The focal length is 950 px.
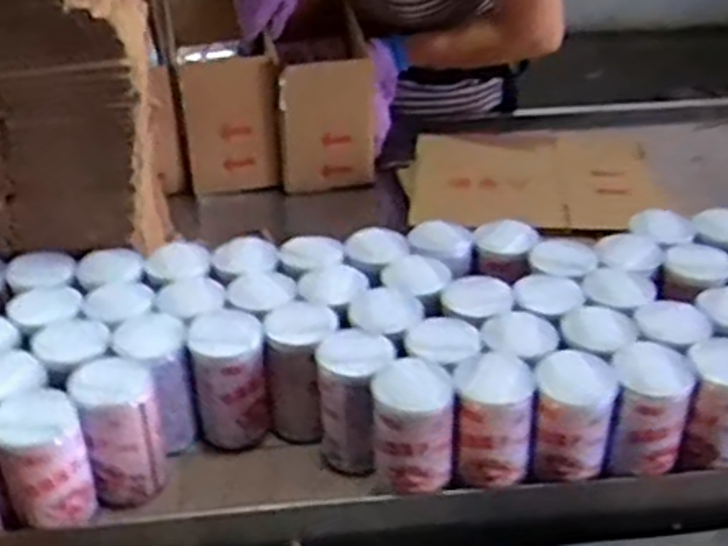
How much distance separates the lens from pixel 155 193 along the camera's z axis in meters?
1.170

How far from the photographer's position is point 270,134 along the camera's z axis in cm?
121.3

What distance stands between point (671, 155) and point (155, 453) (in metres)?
0.795

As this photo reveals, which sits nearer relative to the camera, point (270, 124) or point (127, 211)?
point (127, 211)

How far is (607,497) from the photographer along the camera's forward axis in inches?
30.54

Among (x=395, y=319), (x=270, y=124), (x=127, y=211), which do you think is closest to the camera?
(x=395, y=319)

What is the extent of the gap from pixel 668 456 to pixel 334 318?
29.3 cm

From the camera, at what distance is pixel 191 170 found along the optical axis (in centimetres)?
126.4

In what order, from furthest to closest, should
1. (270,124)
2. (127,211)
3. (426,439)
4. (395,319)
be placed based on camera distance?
(270,124), (127,211), (395,319), (426,439)

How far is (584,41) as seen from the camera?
279.2 centimetres

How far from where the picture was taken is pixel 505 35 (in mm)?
1169

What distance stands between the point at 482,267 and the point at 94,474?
393mm

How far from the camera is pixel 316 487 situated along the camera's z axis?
808 mm

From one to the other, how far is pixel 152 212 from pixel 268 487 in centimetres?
44.9

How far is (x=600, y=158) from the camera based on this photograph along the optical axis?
124.0cm

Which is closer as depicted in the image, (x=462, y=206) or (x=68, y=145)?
(x=68, y=145)

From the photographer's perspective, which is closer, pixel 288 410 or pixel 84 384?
pixel 84 384

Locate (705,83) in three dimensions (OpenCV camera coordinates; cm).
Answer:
(97.5, -54.2, 270.9)

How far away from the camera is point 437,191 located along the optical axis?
4.132 feet

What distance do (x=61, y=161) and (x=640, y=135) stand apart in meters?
0.773

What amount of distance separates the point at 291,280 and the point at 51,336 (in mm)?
215

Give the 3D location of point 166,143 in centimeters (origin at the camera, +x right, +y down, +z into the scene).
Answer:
(-24.4, -16.0, 118.4)

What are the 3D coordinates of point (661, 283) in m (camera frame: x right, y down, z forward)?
(0.257, 0.009, 0.820)
